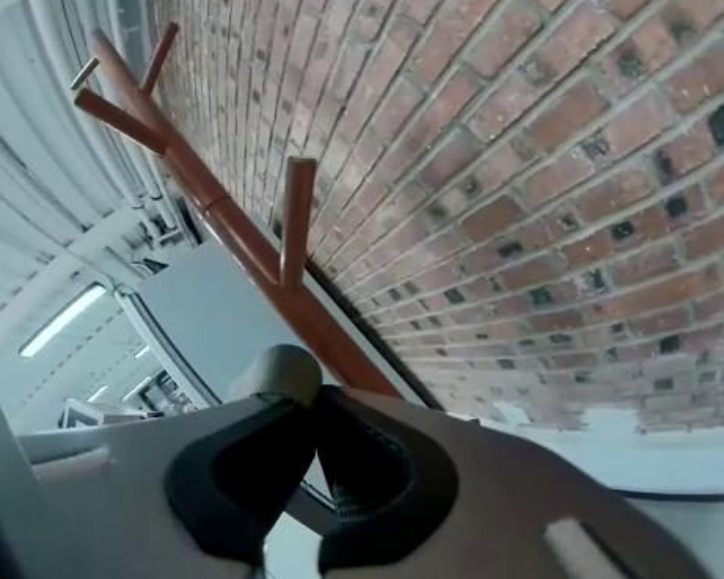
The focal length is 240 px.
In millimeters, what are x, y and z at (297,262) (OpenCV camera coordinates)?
(-43, -18, 152)

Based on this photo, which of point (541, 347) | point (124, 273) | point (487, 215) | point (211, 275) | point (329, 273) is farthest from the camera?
point (124, 273)

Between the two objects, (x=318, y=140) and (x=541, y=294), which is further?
(x=318, y=140)

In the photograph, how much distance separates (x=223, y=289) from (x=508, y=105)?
78.1cm

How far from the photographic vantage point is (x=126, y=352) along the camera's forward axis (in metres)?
3.332

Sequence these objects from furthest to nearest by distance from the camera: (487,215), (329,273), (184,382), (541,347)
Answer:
(329,273) > (184,382) > (541,347) > (487,215)

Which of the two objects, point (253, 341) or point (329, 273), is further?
point (329, 273)

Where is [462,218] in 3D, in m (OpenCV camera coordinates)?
(0.179, -0.122, 0.399)

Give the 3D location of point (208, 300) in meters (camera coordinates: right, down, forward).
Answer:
(-0.461, 0.037, 0.622)

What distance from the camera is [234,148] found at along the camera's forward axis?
0.693 m

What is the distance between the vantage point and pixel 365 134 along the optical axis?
1.296ft

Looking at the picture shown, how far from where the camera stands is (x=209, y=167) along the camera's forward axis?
94.4 centimetres

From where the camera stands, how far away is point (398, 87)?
0.984 feet

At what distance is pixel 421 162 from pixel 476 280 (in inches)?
9.91

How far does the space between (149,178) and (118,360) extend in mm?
4553

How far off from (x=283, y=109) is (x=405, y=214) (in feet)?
1.258

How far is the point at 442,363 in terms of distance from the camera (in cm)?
75.6

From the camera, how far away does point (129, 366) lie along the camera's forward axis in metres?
3.476

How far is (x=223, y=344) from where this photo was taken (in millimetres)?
614

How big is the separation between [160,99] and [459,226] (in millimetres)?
1630

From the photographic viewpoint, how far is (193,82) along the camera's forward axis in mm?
556

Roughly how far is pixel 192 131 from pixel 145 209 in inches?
42.65

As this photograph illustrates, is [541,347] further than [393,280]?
No
